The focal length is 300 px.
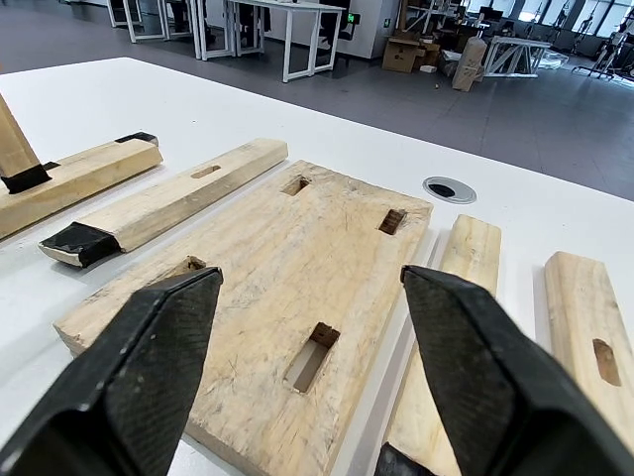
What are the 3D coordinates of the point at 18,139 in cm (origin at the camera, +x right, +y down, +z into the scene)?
(-21.0, -8.3, 20.9)

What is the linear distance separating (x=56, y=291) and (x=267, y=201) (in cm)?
15.2

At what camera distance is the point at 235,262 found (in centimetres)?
19.0

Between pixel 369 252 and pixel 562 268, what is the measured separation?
0.16 metres

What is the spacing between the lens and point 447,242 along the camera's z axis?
0.914 feet

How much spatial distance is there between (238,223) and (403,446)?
0.17 m

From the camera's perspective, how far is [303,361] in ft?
0.48

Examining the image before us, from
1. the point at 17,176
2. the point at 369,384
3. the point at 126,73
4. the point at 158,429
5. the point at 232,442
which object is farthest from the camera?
the point at 126,73

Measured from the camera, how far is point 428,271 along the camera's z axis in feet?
0.30

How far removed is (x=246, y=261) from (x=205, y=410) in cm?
9.1

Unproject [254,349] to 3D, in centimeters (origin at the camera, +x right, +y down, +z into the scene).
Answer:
(-3.0, 4.5, 14.7)

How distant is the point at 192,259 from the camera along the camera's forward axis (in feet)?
0.62

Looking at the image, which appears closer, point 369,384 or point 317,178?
point 369,384

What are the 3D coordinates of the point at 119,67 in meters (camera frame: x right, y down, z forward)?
(-0.379, -0.366, 0.582)

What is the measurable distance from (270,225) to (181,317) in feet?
0.51

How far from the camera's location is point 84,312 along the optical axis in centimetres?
15.0

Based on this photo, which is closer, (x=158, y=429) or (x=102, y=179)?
(x=158, y=429)

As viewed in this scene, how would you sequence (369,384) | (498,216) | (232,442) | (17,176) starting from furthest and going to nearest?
(498,216) → (17,176) → (369,384) → (232,442)

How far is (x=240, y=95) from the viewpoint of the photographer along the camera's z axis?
1.753 feet

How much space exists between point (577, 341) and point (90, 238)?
313 mm

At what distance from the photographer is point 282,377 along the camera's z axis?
138mm

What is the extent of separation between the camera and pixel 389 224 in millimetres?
254

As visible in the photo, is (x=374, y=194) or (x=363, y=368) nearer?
(x=363, y=368)
